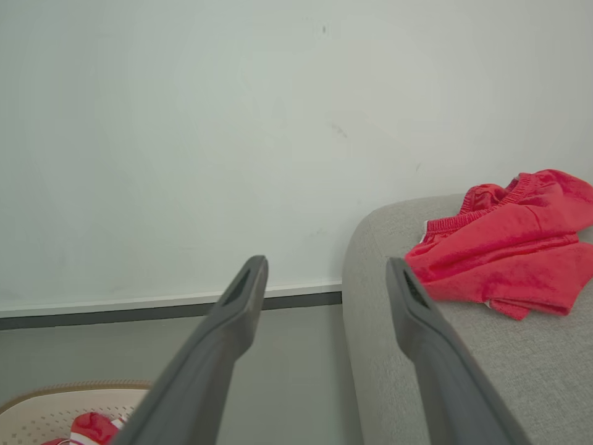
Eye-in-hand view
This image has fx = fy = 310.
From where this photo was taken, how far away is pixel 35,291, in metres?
0.76

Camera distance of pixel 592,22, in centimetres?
47

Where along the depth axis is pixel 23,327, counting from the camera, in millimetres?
809

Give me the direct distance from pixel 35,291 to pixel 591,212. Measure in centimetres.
107

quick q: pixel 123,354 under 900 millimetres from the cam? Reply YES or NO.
YES

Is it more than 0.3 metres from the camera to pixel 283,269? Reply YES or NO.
YES

